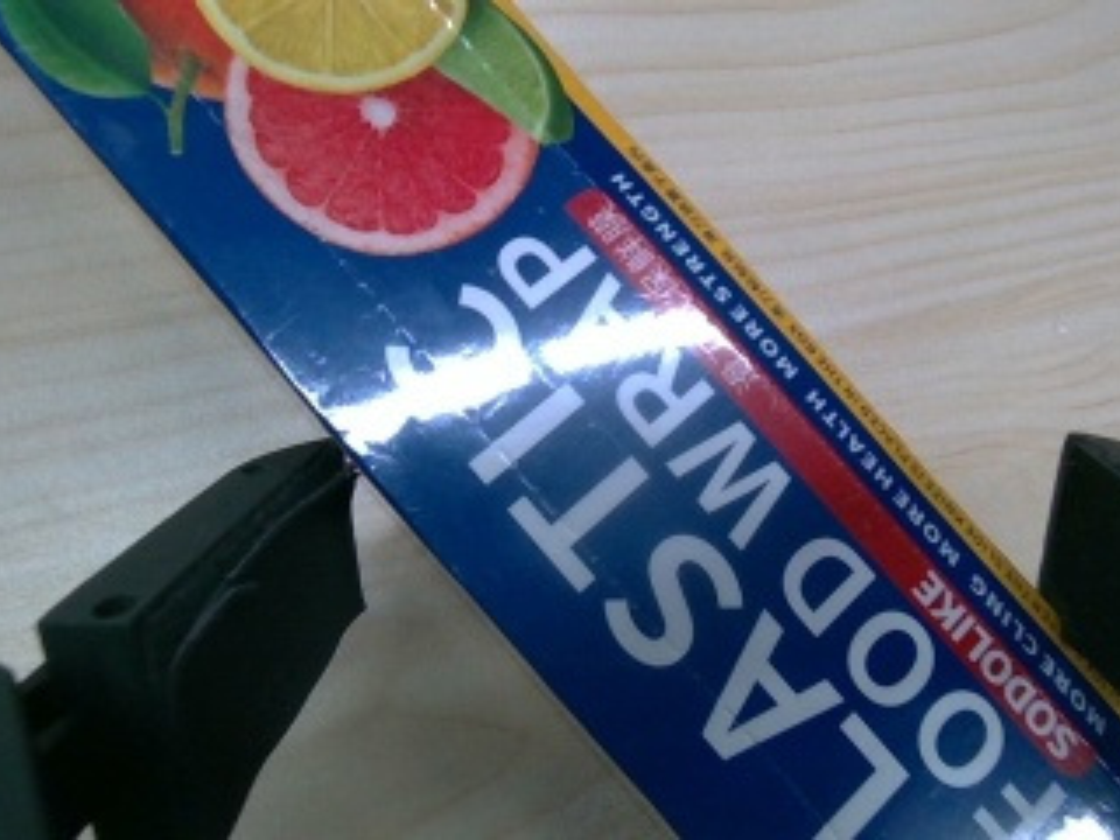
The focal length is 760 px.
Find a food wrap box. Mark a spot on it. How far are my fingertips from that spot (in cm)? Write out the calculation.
Where the fingertips would meet: pixel (688, 470), depth: about 11.4 cm
Food wrap box: pixel (775, 621), depth: about 7.9 cm
Ahead = object depth - fingertip depth = 7.9 - 11.4 = -3.5 cm
Right of the fingertips: about 0.6 cm
Down from the fingertips: about 1.3 cm
Total distance = sqrt(ahead^2 + right^2 + down^2) = sqrt((-3.5)^2 + 0.6^2 + 1.3^2) = 3.8 cm
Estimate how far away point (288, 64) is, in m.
0.082
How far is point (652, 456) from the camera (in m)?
0.080
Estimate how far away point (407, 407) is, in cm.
7.7
